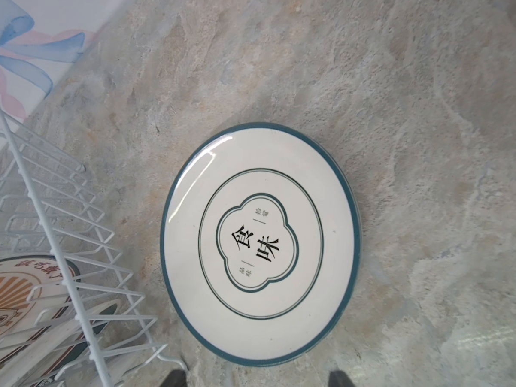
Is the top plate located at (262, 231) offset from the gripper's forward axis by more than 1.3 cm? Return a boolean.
true
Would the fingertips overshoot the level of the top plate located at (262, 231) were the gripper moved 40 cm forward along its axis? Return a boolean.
true
